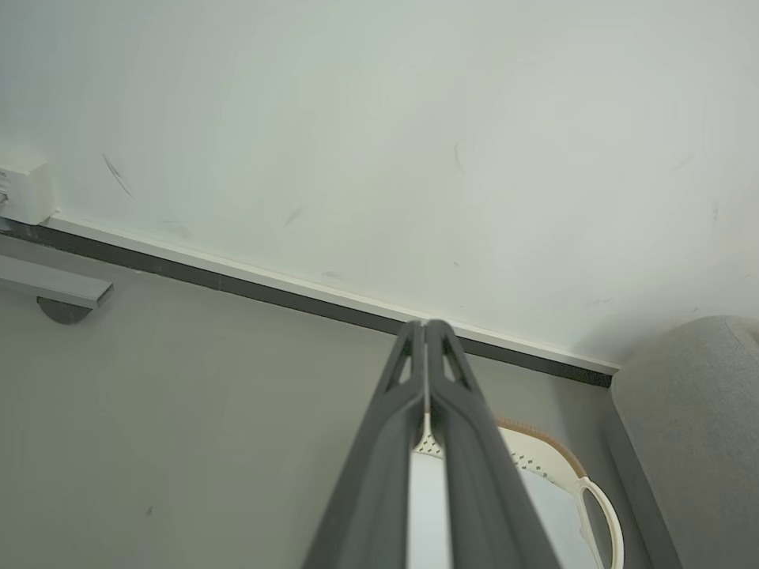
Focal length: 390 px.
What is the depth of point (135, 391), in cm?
51.7
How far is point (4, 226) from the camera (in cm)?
57.7
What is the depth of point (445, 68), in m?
0.483
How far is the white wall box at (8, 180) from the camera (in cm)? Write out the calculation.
Real span ≈ 10.8 cm
Endpoints: (1, 147), (18, 221)
Apparent span = √((18 − 1)² + (221 − 147)²) = 76 px
Depth = focal length × real span ÷ apparent span = 390 × 10.8 ÷ 76 = 55.4 cm
